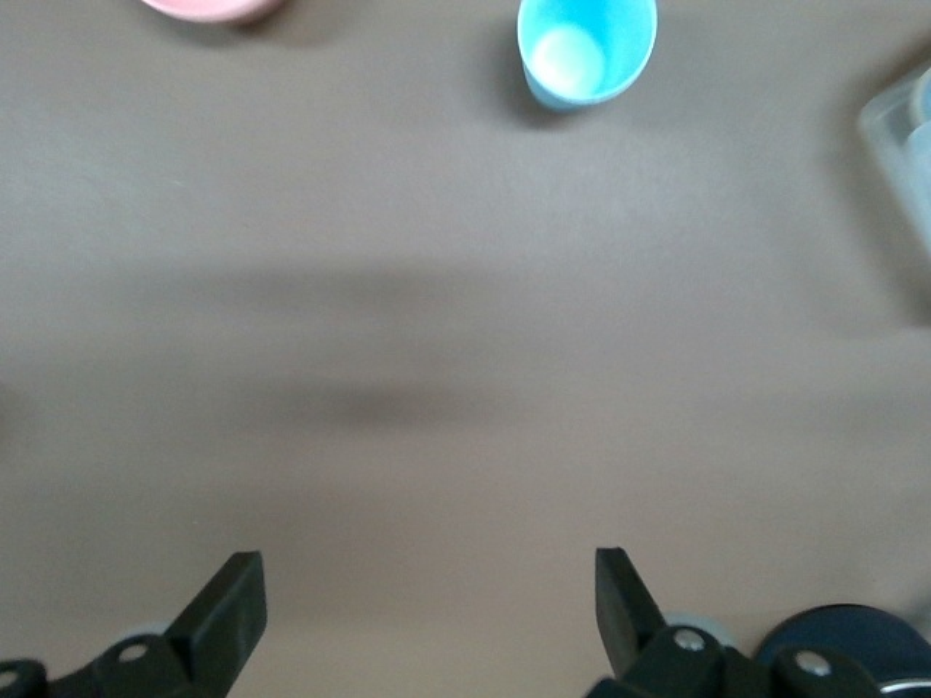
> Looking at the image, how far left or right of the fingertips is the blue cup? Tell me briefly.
Something like 9.5 centimetres right.
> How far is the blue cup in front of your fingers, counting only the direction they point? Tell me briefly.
Around 25.4 centimetres forward.
